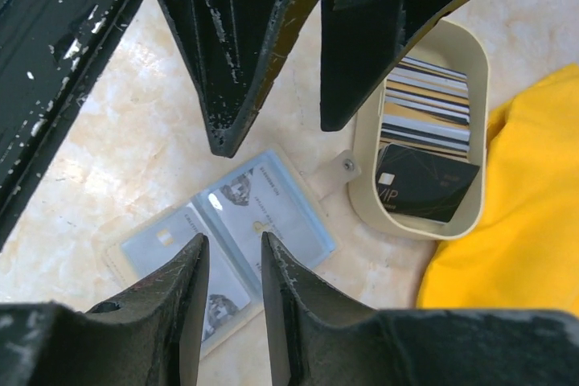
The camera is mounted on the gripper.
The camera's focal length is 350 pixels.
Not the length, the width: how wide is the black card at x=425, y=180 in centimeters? 5.3 centimetres
